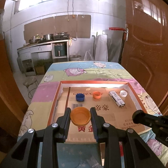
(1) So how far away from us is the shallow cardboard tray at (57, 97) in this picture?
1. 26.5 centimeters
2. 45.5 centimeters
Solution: 1.
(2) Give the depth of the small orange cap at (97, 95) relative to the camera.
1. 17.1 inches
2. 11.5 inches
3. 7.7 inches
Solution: 2.
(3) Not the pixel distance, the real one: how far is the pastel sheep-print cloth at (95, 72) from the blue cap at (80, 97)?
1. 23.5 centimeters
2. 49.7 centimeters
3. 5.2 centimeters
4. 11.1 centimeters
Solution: 1.
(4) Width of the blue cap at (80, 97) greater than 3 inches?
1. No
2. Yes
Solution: 1.
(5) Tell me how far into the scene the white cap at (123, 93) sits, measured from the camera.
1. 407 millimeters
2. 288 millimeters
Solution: 2.
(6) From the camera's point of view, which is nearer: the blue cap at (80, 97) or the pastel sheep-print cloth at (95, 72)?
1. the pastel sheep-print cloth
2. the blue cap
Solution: 2.
